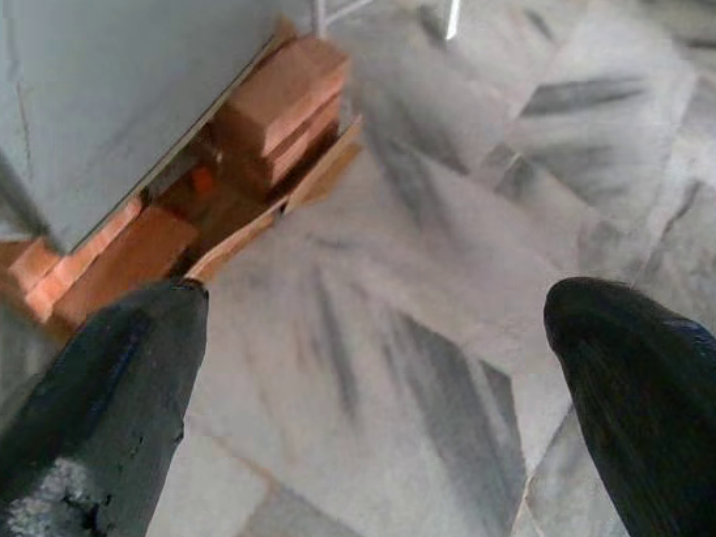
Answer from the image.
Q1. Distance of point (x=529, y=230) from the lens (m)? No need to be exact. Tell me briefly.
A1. Close to 0.99 metres.

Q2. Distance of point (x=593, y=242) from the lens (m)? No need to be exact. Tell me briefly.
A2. Close to 1.01 metres.

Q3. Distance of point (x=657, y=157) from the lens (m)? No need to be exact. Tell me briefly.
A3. Close to 1.15 metres.

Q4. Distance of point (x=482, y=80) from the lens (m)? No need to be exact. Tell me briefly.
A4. Close to 1.16 metres.

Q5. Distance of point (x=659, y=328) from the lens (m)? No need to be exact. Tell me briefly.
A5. Close to 0.08 metres.

